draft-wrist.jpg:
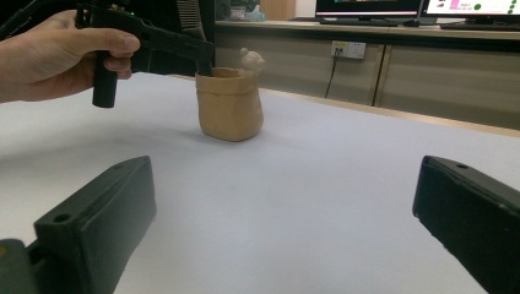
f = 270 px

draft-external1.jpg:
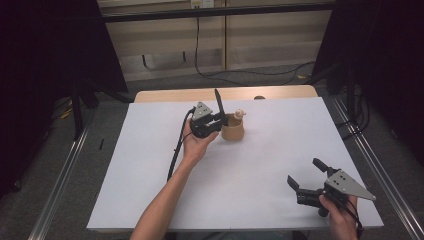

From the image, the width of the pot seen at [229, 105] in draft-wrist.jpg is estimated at 8 centimeters.
